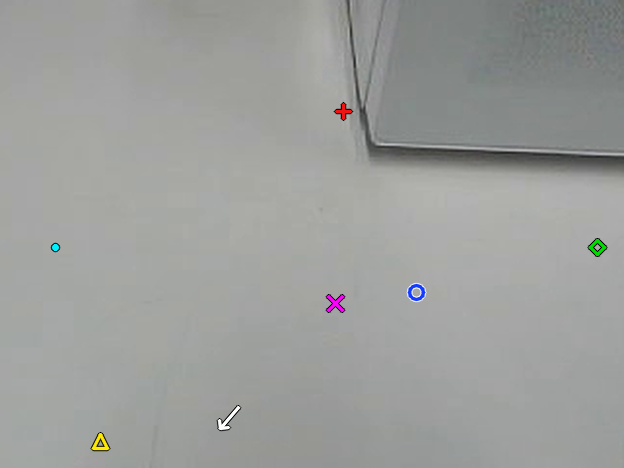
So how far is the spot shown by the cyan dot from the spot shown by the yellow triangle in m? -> About 0.101 m
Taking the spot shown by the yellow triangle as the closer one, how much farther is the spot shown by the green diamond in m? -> About 0.092 m
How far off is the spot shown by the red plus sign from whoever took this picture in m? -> About 0.563 m
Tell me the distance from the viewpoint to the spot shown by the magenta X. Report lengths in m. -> About 0.471 m
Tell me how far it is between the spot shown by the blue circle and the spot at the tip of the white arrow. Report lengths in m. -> About 0.105 m
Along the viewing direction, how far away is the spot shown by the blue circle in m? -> About 0.479 m
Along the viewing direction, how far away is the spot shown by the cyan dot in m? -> About 0.481 m
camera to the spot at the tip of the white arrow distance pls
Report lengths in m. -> About 0.421 m
